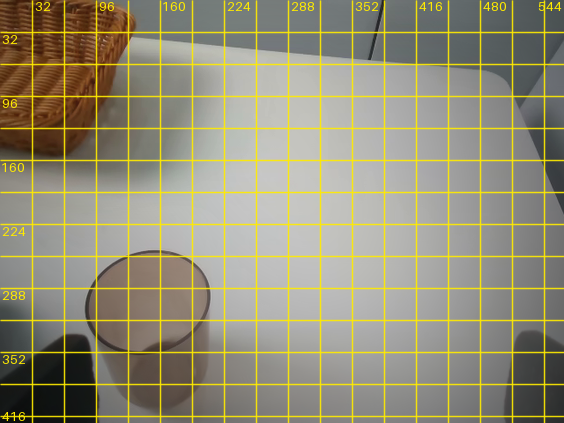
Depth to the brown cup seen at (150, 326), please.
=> The camera is 384 mm from the brown cup seen at (150, 326).
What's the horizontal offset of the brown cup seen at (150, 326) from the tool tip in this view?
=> My estimate is 98 mm left.
